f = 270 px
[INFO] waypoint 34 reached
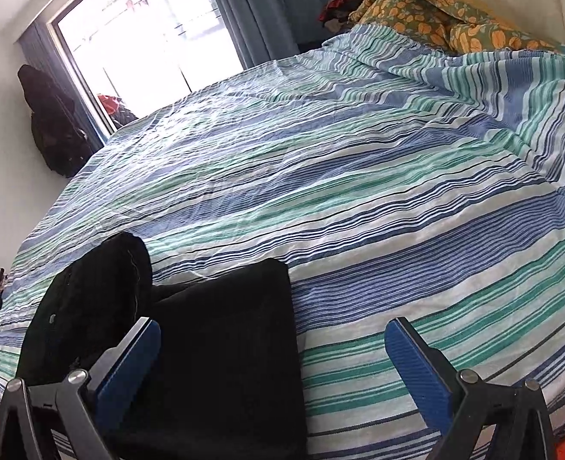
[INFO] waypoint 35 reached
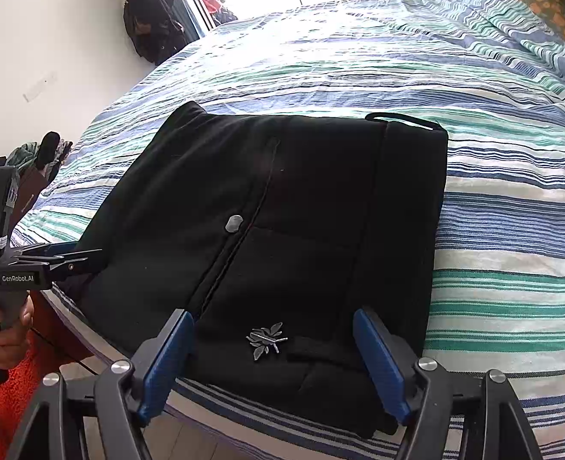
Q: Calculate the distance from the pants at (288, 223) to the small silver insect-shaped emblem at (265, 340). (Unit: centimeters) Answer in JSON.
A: {"estimate_cm": 6.4}
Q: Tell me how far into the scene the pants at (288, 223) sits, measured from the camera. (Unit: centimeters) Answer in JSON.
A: {"estimate_cm": 14.7}
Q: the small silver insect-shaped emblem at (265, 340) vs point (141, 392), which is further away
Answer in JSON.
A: {"estimate": "small silver insect-shaped emblem at (265, 340)"}
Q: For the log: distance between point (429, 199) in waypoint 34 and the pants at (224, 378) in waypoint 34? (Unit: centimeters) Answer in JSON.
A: {"estimate_cm": 24.5}
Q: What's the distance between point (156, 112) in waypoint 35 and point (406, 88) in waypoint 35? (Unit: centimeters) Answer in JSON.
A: {"estimate_cm": 52.5}
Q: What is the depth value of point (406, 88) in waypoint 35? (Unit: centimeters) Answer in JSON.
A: {"estimate_cm": 29.6}
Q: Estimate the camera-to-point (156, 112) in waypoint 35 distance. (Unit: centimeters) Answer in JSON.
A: {"estimate_cm": 52.9}
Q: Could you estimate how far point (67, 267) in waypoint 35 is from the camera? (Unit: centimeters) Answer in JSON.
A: {"estimate_cm": 16.1}
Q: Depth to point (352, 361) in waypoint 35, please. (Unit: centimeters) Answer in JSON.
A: {"estimate_cm": 10.4}
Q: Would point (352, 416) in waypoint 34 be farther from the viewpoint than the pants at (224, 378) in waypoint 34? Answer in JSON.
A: {"estimate": false}
